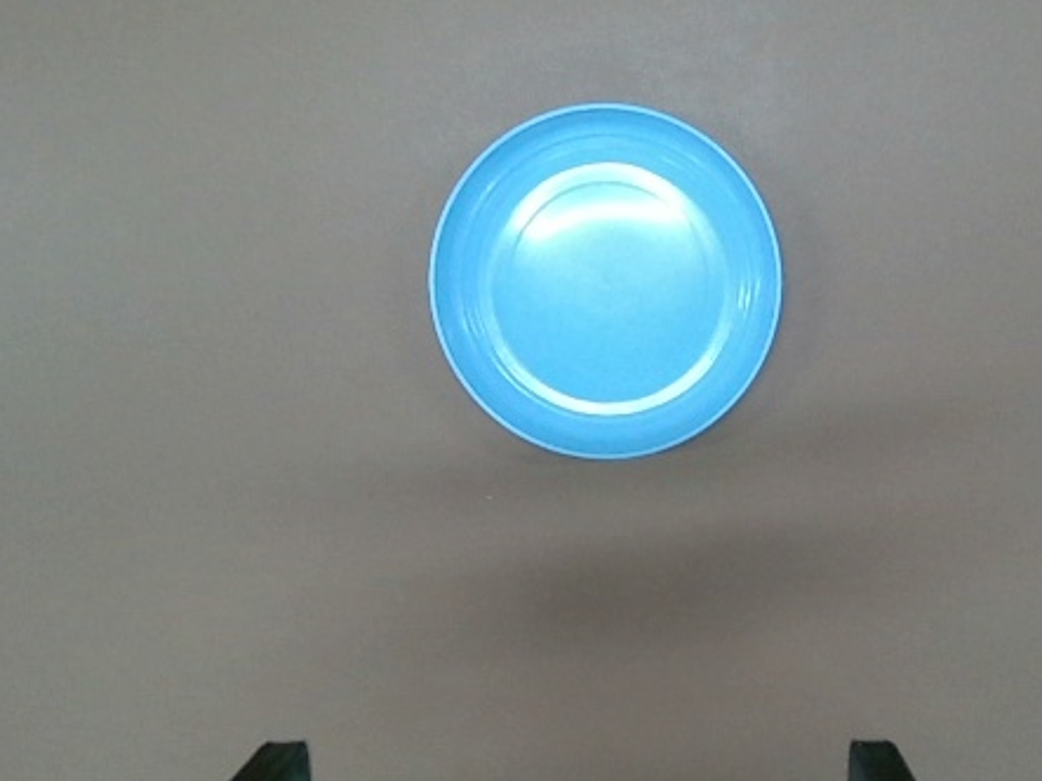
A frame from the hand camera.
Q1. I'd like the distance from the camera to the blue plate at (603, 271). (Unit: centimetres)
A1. About 52.9 cm.

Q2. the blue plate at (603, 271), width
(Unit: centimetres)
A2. roughly 19.7 cm

